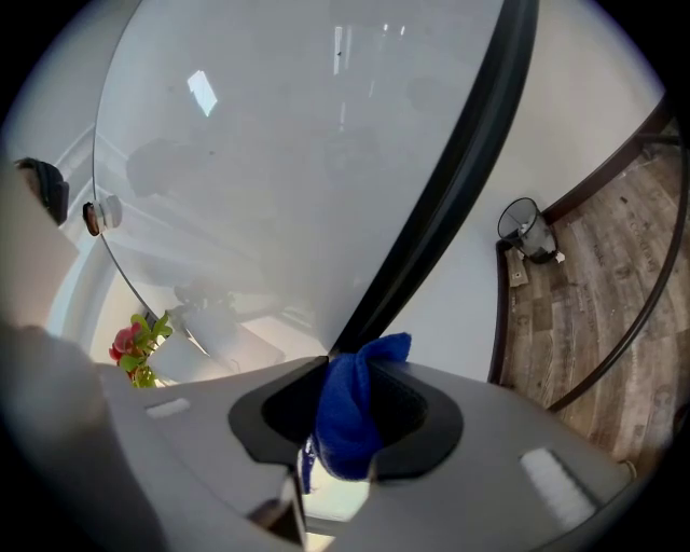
[request] How far is the spot at pixel (247,395) from me, looking through this camera? Round it.
[reply] 5 cm
